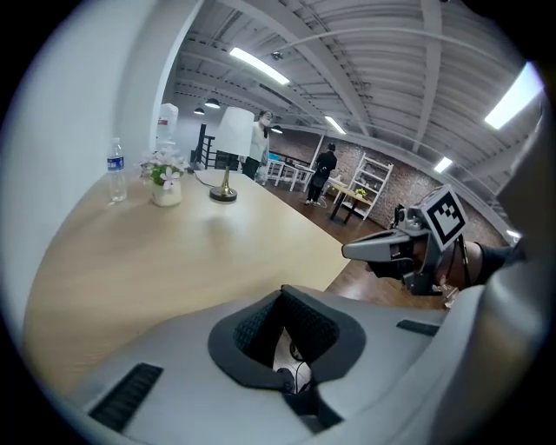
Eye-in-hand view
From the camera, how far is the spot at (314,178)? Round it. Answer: The camera is separated from the spot at (314,178) by 300 centimetres.
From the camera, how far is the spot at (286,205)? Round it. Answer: The camera is separated from the spot at (286,205) by 74 centimetres.
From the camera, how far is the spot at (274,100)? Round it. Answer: The camera is separated from the spot at (274,100) by 375 centimetres.
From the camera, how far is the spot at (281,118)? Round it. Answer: The camera is separated from the spot at (281,118) by 522 centimetres.
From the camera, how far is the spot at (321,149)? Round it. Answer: The camera is separated from the spot at (321,149) by 491 centimetres.
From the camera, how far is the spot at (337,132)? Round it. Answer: The camera is separated from the spot at (337,132) by 433 centimetres.
